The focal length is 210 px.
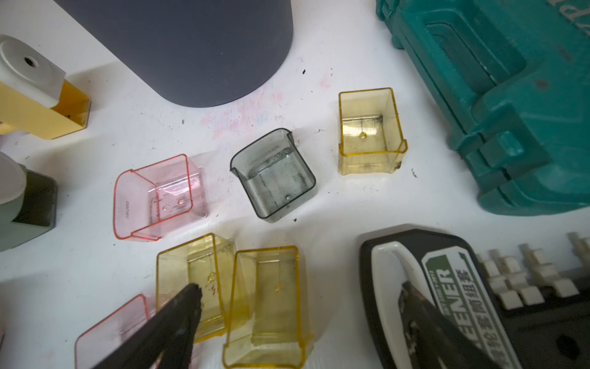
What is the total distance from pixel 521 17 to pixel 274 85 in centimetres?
20.5

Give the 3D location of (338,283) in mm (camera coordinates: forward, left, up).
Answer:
(153, -28, -71)

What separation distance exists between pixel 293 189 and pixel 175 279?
11.3 cm

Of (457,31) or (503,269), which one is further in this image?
(457,31)

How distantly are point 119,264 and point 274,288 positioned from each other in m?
0.14

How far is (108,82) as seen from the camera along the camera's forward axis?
0.28 metres

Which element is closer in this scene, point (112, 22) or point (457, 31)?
point (112, 22)

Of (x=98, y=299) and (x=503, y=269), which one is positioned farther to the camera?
(x=98, y=299)

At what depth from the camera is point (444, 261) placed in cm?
13.7

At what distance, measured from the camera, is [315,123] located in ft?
0.67

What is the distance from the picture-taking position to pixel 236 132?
216 millimetres

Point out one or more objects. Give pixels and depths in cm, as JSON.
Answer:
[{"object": "yellow tray", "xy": [268, 306], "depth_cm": 15.3}]

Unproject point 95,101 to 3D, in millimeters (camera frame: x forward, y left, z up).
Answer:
(268, 266, 96)

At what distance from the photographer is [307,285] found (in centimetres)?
15.6

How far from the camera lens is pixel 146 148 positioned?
226 millimetres

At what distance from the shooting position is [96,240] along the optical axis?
19.4 cm

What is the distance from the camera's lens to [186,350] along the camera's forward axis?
85mm

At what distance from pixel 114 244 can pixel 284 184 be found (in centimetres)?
16.6
